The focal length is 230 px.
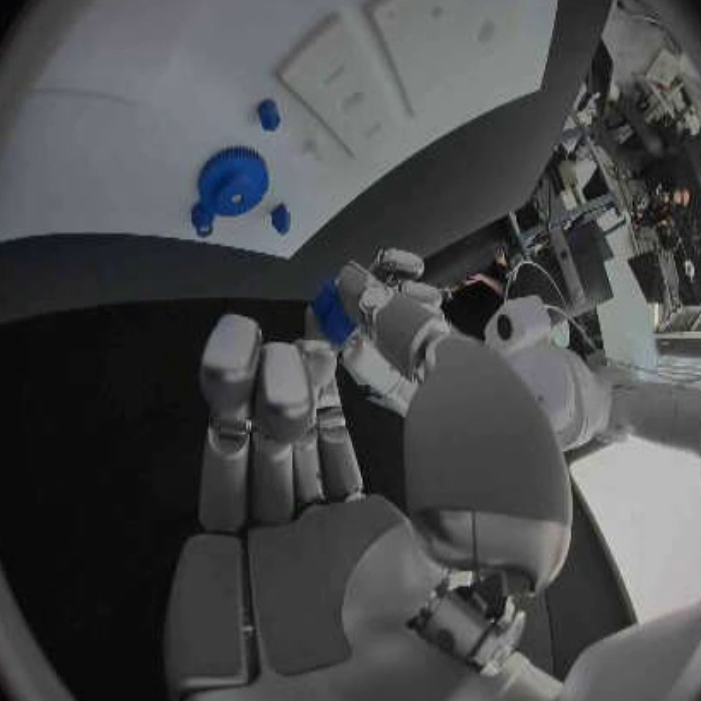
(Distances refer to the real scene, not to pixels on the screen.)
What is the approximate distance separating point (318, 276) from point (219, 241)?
0.826 ft

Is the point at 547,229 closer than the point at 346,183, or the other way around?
the point at 346,183

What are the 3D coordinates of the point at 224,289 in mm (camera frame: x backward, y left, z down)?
(-337, 202, -79)

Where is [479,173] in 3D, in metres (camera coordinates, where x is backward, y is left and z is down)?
(-0.299, -0.206, -0.235)

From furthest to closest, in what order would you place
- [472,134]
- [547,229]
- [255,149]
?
[547,229] > [472,134] > [255,149]

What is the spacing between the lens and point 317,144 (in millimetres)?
177

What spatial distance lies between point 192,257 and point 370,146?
221 millimetres

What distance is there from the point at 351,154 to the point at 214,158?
12.8 centimetres

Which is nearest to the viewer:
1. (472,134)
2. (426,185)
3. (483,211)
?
(472,134)

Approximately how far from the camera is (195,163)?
5.30 inches

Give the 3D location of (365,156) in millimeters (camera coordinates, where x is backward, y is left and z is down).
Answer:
(-208, -13, -161)

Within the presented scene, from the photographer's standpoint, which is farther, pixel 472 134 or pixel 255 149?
pixel 472 134

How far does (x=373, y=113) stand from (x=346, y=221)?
6.59 inches

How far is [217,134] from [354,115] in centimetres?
10.7

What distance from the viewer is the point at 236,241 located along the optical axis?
0.24 m

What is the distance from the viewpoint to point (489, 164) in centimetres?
27.9

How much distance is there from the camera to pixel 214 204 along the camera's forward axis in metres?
0.16

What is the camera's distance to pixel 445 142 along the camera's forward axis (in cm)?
22.1

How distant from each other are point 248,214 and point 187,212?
0.07 metres

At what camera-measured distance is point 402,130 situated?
0.613 ft

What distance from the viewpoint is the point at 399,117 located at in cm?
16.8

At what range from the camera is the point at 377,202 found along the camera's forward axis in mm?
306

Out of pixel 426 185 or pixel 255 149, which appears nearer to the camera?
pixel 255 149
